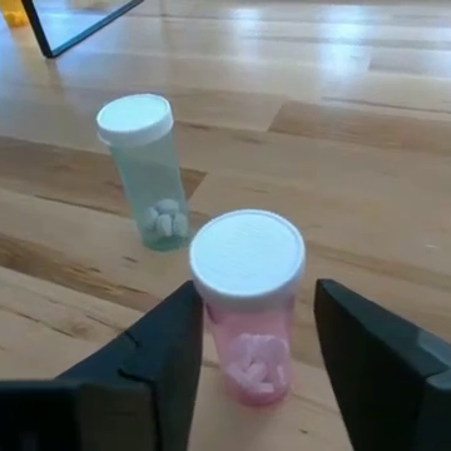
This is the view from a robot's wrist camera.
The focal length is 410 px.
Prompt: Can you confirm whether the cap near (248, 256) is narrower than 4 centimeters? Yes or no?
Response: yes

Prompt: From the camera's view, to reach the pale green bottle near (147, 176), which way must the cap near (248, 256) travel horizontally?
Response: left

Prompt: If the robot picked up the pale green bottle near (147, 176), which horizontal direction would it need to carry it to reach the pink bottle near (249, 345)?
Response: right

Prompt: For reaching the cap near (248, 256), does the pale green bottle near (147, 176) go up or down in the picture?
Response: down

Prompt: Camera-relative depth: does the pale green bottle near (147, 176) move closer or farther to get to the pink bottle near (249, 345)?
Response: closer

Prompt: Which vertical direction in the image is the pink bottle near (249, 345) from the cap near (248, 256)? Answer up or down.
Response: down

